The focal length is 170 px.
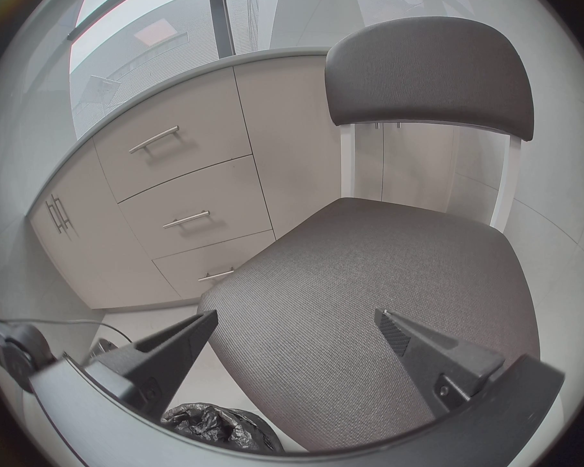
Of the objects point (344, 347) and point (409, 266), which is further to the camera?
point (409, 266)

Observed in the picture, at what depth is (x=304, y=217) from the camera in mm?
511

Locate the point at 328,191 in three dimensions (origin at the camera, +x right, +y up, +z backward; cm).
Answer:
(10.8, 12.4, -47.9)

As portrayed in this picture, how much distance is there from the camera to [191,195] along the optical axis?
1.319 feet

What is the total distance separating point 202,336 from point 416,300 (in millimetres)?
168

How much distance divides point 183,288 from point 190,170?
0.46 m

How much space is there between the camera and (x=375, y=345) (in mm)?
104

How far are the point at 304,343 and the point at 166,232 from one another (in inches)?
20.45

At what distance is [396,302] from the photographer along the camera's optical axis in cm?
13.0

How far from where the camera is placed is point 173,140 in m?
0.32

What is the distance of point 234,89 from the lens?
29.1cm

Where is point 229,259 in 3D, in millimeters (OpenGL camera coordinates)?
(-212, -89, -540)

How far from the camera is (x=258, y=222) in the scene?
0.49 m

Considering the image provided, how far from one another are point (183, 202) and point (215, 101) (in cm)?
27.3

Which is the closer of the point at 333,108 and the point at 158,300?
the point at 333,108

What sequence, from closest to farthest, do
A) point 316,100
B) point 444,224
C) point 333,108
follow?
point 444,224, point 333,108, point 316,100

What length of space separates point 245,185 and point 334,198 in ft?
0.87

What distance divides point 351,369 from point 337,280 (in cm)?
8.7

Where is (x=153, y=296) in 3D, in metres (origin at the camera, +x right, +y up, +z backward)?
(-0.600, -0.279, -0.569)

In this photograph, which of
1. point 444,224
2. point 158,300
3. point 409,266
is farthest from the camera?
point 158,300

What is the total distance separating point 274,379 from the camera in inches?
3.84

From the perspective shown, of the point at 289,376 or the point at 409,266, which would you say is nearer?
the point at 289,376

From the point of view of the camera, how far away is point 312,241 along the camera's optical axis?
0.24 metres
